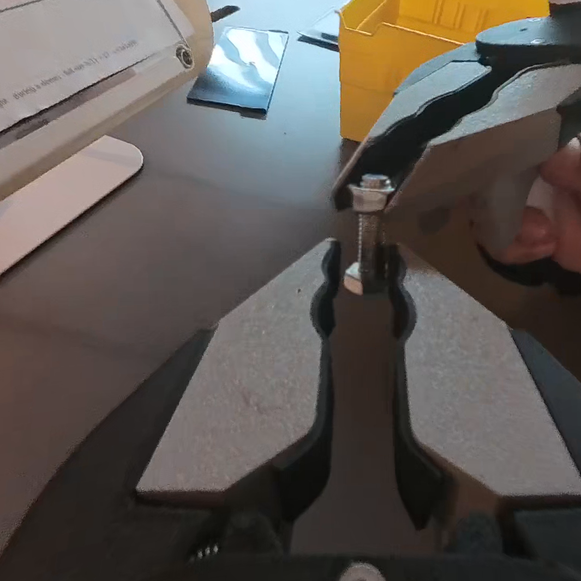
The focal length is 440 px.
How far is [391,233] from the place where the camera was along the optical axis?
31.5 cm

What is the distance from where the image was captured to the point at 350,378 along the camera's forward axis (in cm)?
23.4

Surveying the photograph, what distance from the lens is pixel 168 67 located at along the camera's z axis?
26.3cm

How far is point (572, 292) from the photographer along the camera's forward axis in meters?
0.264

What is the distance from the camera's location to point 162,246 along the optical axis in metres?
0.300

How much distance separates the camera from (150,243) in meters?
0.302

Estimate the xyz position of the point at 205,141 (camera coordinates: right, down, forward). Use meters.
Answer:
(-0.065, -0.125, 0.382)

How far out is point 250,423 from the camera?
0.077m

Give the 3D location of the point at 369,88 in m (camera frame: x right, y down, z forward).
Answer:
(0.065, -0.160, 0.340)

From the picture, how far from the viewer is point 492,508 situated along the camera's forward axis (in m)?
0.059

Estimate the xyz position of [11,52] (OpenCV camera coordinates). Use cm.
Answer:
(-11.8, -10.5, 21.7)

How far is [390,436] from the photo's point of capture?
213 mm
